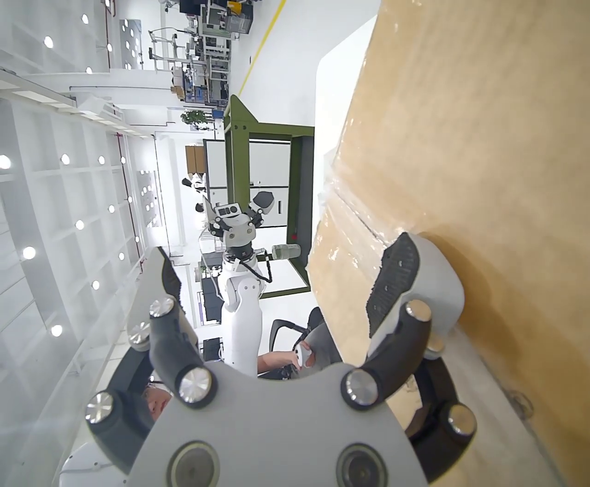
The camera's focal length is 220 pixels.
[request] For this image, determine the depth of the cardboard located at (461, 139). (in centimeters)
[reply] 7.2 cm
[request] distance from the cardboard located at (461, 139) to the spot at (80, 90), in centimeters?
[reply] 640.2 cm
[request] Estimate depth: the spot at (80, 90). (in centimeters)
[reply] 407.4 cm
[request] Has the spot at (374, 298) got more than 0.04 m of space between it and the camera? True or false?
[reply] true
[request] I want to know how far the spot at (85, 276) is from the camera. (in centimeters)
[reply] 468.2 cm
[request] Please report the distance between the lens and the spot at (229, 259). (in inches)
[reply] 18.6 in
